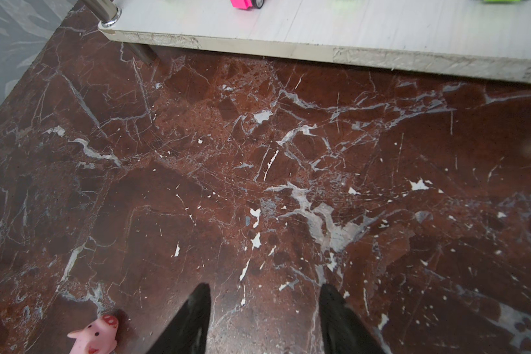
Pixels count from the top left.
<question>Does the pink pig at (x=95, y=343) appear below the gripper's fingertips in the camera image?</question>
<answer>yes</answer>
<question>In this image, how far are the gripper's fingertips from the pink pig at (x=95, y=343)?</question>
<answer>19.3 cm</answer>
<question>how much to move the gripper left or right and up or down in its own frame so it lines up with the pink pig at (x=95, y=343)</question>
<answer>left by 14.1 cm, down by 12.3 cm</answer>
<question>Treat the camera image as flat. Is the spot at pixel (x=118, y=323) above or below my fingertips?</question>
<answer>below</answer>
